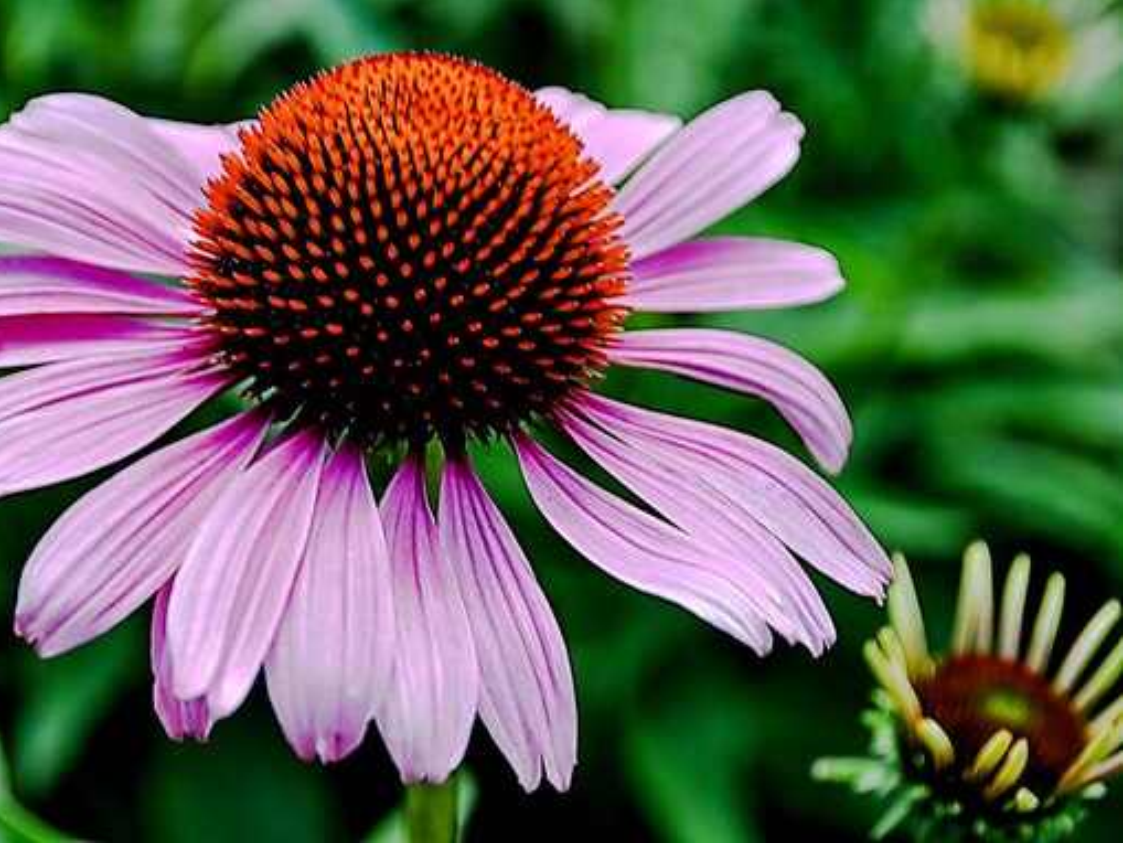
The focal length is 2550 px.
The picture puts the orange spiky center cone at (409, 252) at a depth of 209 mm.
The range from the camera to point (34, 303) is 205 mm.
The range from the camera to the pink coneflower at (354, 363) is 205 mm.
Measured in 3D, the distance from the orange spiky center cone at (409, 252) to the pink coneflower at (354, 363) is 11 mm.
